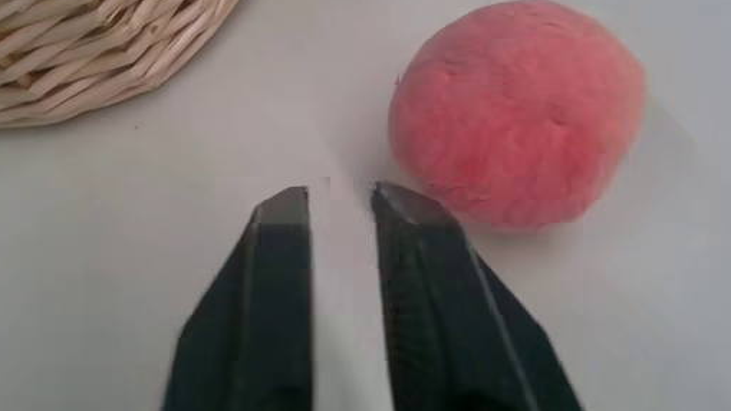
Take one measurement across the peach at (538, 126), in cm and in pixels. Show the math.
Real size ≈ 5.8 cm
Endpoints: (421, 48), (612, 175)
Size in the image = √((612 - 421)² + (175 - 48)²) = 229 px
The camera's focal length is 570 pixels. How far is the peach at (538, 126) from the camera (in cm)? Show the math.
Depth = focal length × real size / size in the image = 570 × 5.8 / 229 = 14.4 cm
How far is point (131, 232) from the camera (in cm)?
19.2
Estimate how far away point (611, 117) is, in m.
0.14
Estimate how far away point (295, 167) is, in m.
0.19
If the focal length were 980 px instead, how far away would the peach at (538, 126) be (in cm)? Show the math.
Depth = focal length × real size / size in the image = 980 × 5.8 / 229 = 24.8 cm
